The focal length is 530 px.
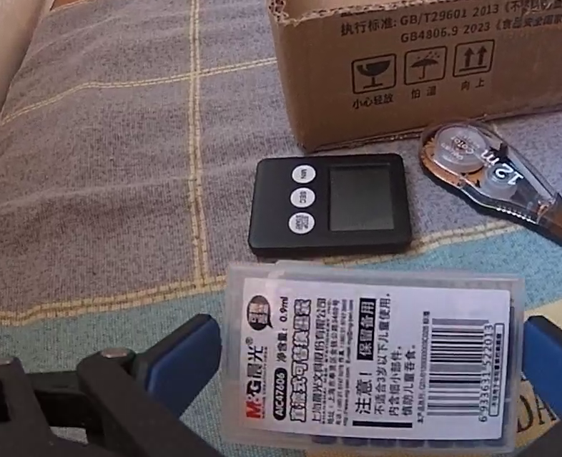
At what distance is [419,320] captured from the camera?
14.0 cm

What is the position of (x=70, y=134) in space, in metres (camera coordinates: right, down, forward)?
(-0.122, -0.051, 0.286)

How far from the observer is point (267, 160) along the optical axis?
251 mm

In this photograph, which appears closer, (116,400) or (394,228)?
(116,400)

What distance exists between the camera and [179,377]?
121 mm

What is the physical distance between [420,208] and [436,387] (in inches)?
4.47

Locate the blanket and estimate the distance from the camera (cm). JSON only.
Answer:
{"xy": [92, 116], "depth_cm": 29.3}

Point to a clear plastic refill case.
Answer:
(373, 355)

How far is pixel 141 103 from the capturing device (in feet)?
0.98

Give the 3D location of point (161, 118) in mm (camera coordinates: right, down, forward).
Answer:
(-68, -60, 290)

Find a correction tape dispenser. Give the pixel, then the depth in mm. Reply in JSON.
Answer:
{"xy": [495, 174], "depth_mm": 224}

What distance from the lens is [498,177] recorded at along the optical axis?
223 mm

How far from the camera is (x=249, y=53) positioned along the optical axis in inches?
12.83

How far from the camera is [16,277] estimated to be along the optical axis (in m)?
0.24

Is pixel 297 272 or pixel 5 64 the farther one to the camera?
pixel 5 64

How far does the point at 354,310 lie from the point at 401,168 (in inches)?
4.45

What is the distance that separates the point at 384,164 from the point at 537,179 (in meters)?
0.07

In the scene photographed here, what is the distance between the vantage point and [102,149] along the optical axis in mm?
277

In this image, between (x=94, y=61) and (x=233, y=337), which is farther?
(x=94, y=61)

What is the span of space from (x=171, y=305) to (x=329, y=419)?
0.10m

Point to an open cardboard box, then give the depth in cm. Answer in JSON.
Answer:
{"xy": [485, 51], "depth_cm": 22.3}

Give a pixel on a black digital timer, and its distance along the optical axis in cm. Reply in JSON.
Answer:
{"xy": [332, 204], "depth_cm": 23.2}
